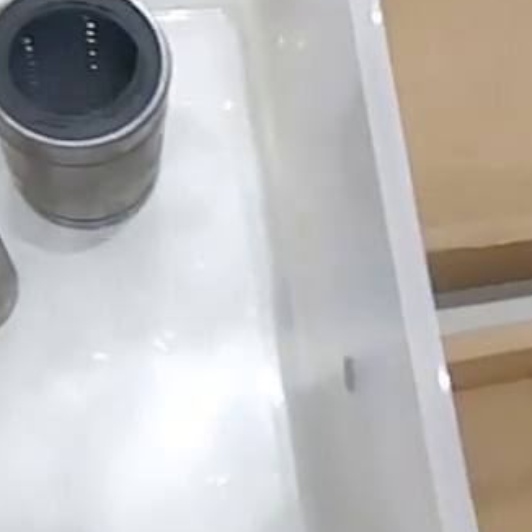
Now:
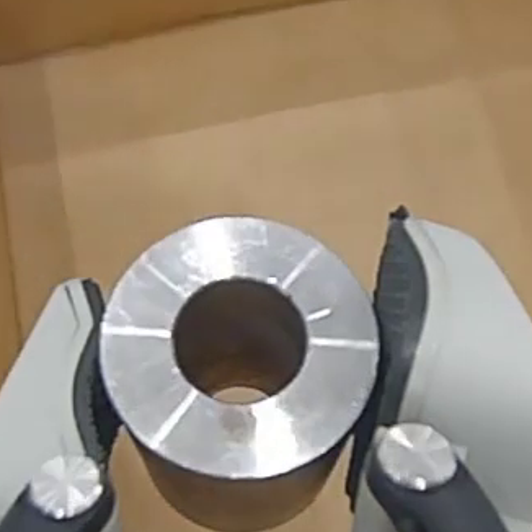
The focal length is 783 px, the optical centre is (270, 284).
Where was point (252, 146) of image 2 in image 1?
out of view
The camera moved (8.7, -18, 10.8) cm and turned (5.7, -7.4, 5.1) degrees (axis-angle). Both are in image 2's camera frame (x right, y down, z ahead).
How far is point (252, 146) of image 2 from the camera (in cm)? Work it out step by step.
Match in image 1: out of view, so can't triangulate
Estimated depth ≈ 24.6 cm
